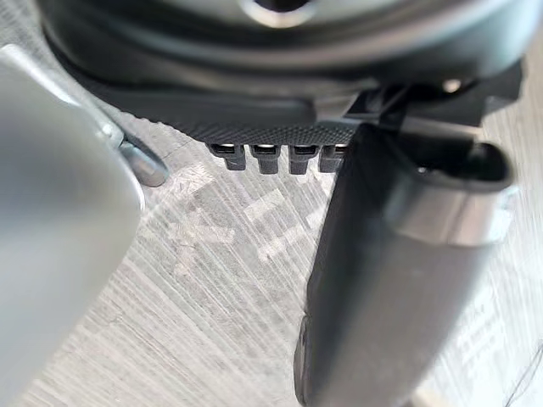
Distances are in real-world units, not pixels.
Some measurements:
The distance of the spot at <277, 206> from the spot at <208, 121> is about 594 mm.
The spot at <270, 330> has a depth from the camera of 750 mm.
Of the spot at <208, 121> and the spot at <499, 338>, the one in front from the camera's view is the spot at <208, 121>.
The spot at <145, 268> appears at a camera distance of 585 mm.
The depth of the spot at <277, 206> is 655 mm.
From the look of it, the spot at <146, 272> is 588 mm from the camera.
From the viewpoint of this photo, the spot at <109, 330> is 592 mm away.
